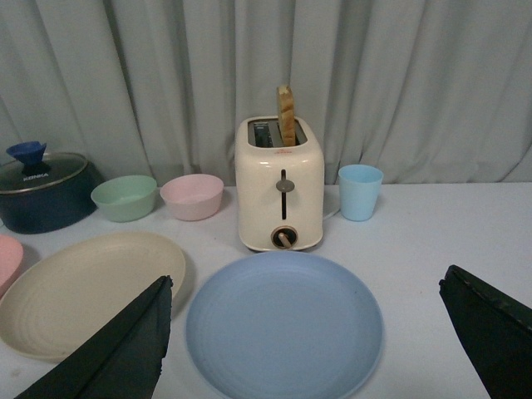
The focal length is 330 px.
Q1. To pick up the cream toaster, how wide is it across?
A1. 12.6 centimeters

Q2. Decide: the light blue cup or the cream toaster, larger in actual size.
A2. the cream toaster

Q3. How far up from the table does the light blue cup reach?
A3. 8.0 centimeters

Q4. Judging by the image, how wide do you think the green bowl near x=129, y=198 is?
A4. 11.3 centimeters

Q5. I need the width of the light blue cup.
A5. 6.6 centimeters

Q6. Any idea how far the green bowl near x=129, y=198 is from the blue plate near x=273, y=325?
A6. 42.9 centimeters

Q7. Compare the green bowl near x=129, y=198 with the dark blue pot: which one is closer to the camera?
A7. the dark blue pot

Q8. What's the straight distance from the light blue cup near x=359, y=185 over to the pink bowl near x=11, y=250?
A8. 57.3 centimeters

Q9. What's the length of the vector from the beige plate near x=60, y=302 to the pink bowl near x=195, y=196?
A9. 30.6 centimeters

